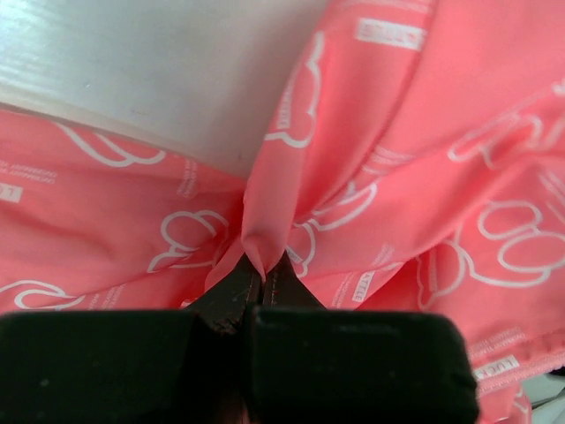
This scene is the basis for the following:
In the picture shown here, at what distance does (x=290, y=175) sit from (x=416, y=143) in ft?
0.21

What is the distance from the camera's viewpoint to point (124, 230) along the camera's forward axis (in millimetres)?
148

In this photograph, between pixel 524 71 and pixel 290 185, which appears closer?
pixel 290 185

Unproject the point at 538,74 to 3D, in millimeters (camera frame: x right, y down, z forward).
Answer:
(121, -67, 162)

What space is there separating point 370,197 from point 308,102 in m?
0.05

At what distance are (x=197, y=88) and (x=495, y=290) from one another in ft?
0.57

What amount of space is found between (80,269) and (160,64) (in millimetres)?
90

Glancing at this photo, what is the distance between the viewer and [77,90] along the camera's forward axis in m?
0.12

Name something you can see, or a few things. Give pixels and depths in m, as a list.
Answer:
- jacket (424, 177): 0.165 m

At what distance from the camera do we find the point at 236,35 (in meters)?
0.14

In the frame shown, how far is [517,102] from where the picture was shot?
165mm

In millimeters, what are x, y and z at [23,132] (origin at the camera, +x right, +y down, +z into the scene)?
(-91, -29, 120)

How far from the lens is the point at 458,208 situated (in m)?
0.17

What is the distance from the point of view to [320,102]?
0.459 ft

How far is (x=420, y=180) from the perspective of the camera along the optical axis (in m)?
0.16

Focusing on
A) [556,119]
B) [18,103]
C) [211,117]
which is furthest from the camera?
[556,119]

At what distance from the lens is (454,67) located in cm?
15.0

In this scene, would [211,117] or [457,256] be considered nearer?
[211,117]
